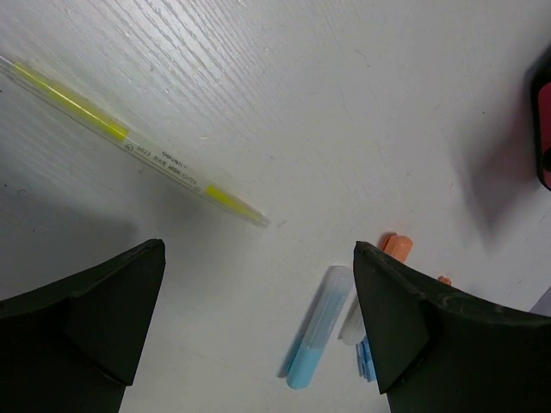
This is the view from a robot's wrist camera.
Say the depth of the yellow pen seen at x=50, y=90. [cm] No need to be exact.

Roughly 13cm from the viewpoint.

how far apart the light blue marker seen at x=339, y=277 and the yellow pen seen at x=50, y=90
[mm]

Roughly 227mm.

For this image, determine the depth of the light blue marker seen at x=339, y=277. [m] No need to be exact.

Its depth is about 0.27m.

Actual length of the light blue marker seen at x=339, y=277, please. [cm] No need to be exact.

It comes to about 12cm.

